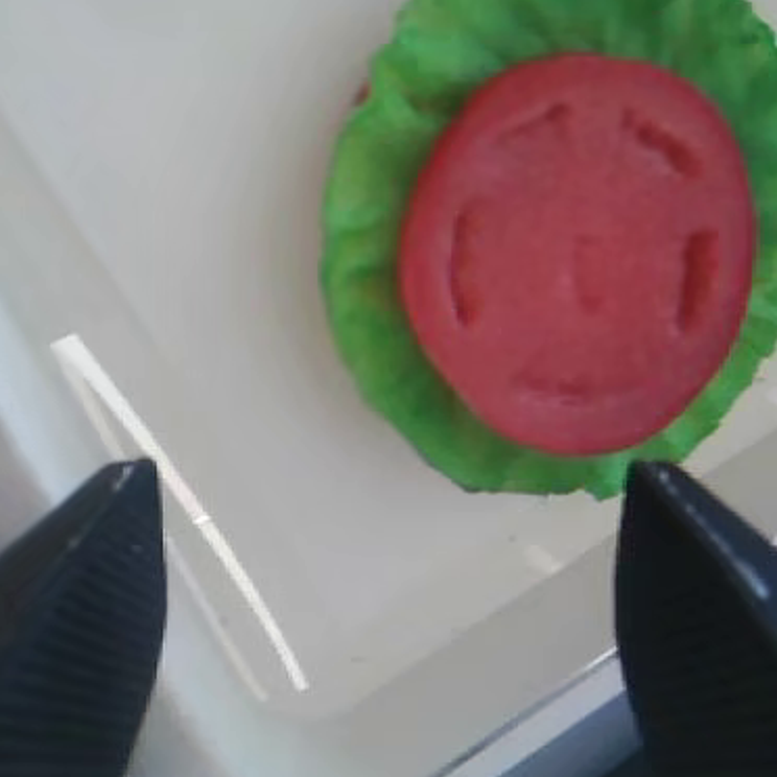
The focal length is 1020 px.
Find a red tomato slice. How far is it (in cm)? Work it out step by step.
Position in the image: (577, 257)
Edge pixels: (538, 447), (616, 58)
Size in the image = √((616 - 538)² + (447 - 58)²) = 397 px
Physical size ≈ 7.9 cm
Depth = focal length × physical size / size in the image = 1020 × 7.9 / 397 = 20.3 cm
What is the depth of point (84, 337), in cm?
20.4
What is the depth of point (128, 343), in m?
0.21
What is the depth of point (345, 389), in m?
0.23
